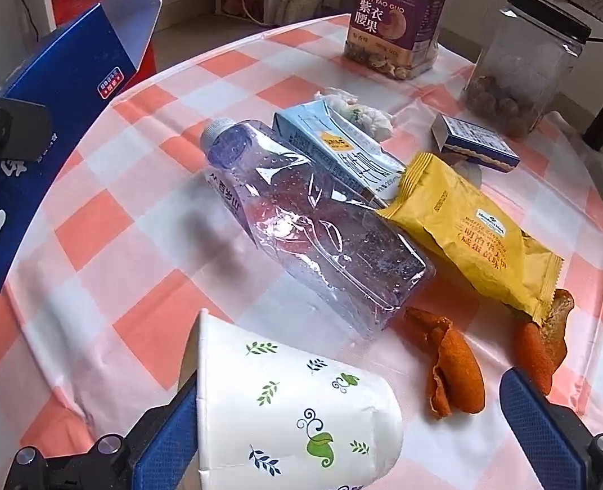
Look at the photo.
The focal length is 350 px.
**Question:** Depth check: which is nearer the camera, the light blue milk carton at (345, 151) or the yellow wrapper at (474, 235)?
**Answer:** yellow wrapper

**Question:** How far from the small box at (480, 143) is point (320, 463)? I need it in centimetres. Leave out the unit.
**Answer:** 22.3

**Question:** How far back from the lens is the checked tablecloth at (148, 247)? I need it in centimetres. Leave out the unit.
**Answer:** 22.0

**Question:** Need depth of the small box at (480, 143) from the camera. I need it in centimetres. Leave out the unit.
**Answer:** 21.6

**Question:** How much distance lies between the white paper cup at (294, 427) and the checked tablecloth at (148, 247), point to point? I need it in centimetres. Leave out the unit.
**Answer:** 16.8

**Question:** For this image, determine the depth of the white paper cup at (294, 427). I need it in centimetres. Leave out the unit.
**Answer:** 9.7

**Question:** So is point (484, 351) further from the camera than 45 cm, would you say? True or false?
**Answer:** false

